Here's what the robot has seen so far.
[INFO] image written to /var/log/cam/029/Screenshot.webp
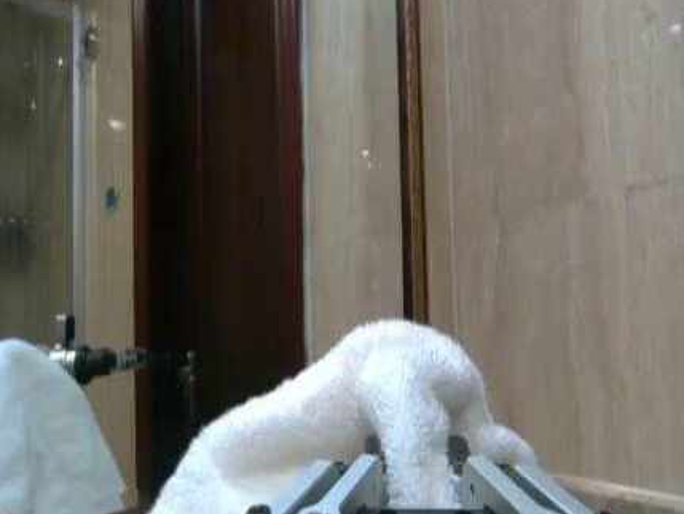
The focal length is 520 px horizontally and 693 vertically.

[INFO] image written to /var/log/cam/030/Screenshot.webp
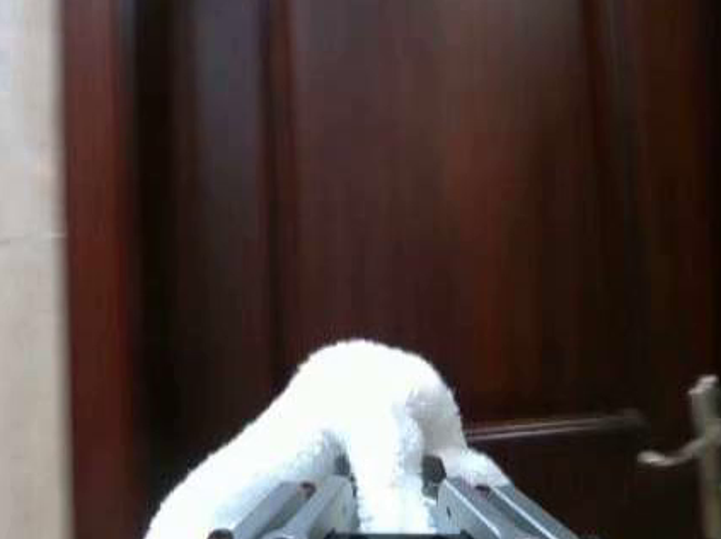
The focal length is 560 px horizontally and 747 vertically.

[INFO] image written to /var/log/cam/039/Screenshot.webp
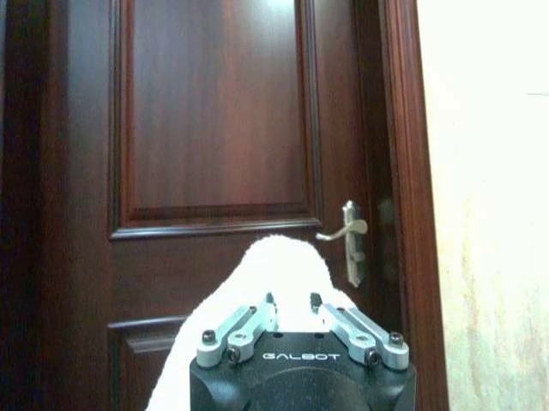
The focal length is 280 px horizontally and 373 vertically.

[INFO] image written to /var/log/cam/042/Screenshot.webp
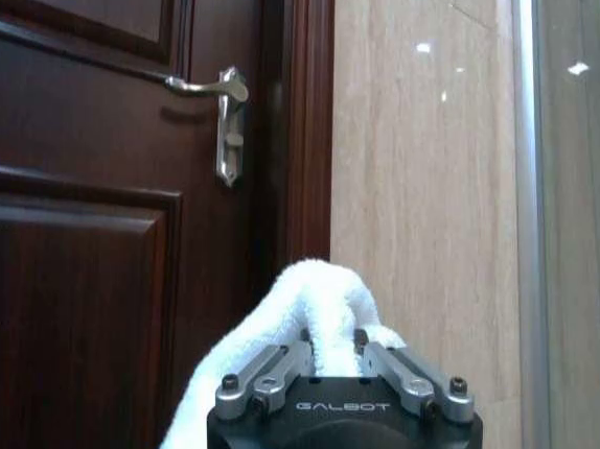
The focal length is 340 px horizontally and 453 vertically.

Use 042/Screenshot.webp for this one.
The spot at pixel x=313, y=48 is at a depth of 19.5 in.
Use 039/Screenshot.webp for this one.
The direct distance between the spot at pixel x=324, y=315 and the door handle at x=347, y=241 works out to 18.8 in.
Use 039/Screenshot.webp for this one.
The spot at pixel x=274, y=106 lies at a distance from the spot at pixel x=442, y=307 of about 18.8 in.
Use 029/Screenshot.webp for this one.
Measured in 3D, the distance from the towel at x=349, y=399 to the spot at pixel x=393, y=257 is 28.1 in.
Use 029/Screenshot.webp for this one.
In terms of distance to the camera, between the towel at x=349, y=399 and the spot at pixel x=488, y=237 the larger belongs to the spot at pixel x=488, y=237.
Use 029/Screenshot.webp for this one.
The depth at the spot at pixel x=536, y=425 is 27.2 in.
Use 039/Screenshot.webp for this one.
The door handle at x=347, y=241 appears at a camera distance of 24.5 in.
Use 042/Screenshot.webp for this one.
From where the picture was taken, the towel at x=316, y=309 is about 7.9 in away.
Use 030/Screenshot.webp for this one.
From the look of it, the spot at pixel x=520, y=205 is 26.6 in from the camera.
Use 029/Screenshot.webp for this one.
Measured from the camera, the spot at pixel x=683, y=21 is 23.4 in away.
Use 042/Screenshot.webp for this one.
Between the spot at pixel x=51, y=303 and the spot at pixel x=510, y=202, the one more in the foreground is the spot at pixel x=51, y=303.
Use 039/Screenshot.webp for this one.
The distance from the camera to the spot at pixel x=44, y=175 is 20.5 in.
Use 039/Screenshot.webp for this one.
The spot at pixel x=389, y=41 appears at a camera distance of 22.7 in.
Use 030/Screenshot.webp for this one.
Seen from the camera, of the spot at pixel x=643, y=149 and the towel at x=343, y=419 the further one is the spot at pixel x=643, y=149.
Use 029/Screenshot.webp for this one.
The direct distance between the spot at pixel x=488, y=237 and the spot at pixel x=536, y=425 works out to 8.5 in.
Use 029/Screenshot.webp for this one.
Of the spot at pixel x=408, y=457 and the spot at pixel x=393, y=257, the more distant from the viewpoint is the spot at pixel x=393, y=257.
